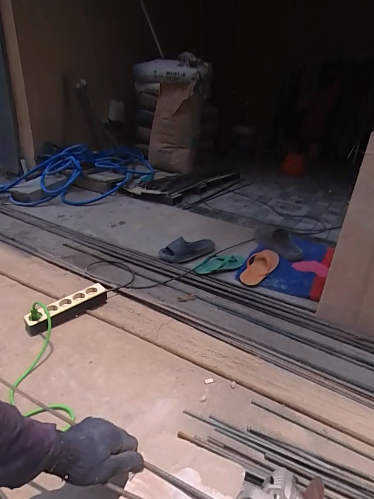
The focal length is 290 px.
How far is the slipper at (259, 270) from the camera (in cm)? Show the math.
Edges: (241, 283), (273, 251)
Actual size across the view: about 18.3 cm
Size in the image = sqrt((273 - 241)^2 + (283 - 251)^2) = 45 px
Distance = focal length * actual size / size in the image = 290 * 18.3 / 45 = 117.9 cm
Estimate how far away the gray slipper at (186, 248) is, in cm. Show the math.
Edges: (159, 250), (214, 250)
Actual size across the view: about 24.3 cm
Size in the image = 214 - 159 = 55 px
Distance = focal length * actual size / size in the image = 290 * 24.3 / 55 = 128.1 cm
